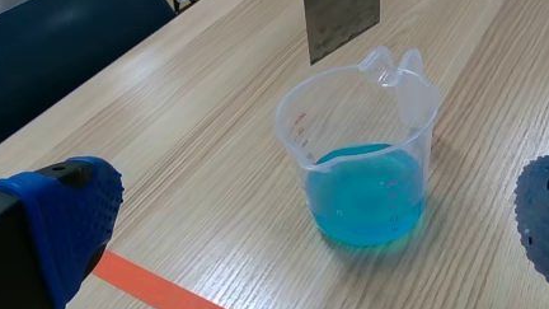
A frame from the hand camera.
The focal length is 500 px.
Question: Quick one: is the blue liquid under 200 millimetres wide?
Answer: Yes

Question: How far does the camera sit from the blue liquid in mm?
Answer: 284 millimetres

